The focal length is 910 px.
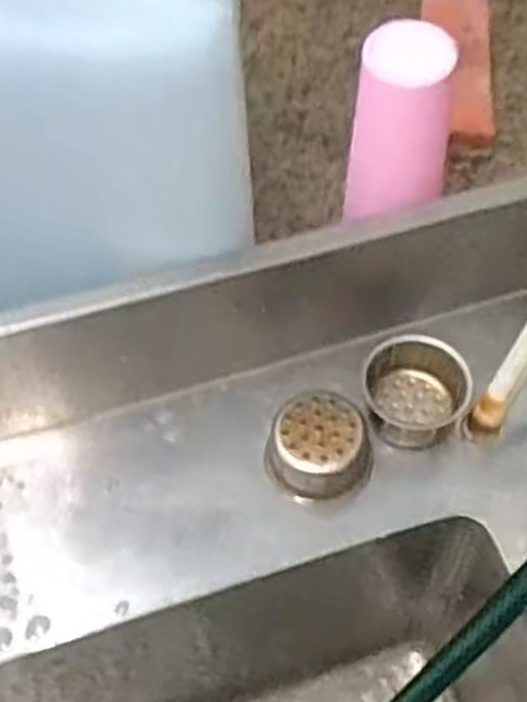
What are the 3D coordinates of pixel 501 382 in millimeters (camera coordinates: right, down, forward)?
(158, 21, 600)

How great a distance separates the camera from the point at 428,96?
0.598 metres

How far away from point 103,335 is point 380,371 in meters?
0.200

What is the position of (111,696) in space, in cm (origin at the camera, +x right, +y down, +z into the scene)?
(-14.5, 32.8, 84.6)

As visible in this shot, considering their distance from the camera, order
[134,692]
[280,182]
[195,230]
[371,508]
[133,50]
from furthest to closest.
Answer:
[134,692]
[280,182]
[371,508]
[195,230]
[133,50]

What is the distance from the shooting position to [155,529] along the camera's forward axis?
0.616 m

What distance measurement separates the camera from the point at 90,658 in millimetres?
832

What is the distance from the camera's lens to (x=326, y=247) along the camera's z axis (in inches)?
23.24

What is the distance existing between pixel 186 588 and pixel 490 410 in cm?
24.1

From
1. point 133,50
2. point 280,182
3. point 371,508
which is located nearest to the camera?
point 133,50

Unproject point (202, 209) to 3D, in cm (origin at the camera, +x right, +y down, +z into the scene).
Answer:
(-3.6, -8.3, 56.3)

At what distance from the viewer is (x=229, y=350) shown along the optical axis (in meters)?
0.689

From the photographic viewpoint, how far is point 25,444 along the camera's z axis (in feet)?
2.180

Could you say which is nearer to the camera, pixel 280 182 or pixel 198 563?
pixel 198 563

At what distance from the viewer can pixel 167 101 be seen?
0.515 meters

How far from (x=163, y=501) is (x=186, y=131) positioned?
249 mm

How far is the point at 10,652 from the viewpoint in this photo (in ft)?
1.929

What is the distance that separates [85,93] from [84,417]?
25.5 centimetres

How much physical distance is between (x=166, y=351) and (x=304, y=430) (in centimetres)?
12.2

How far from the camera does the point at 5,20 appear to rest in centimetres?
48.3

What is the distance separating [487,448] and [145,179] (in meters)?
0.302

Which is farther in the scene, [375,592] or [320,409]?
[375,592]

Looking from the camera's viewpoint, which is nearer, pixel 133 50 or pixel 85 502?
pixel 133 50
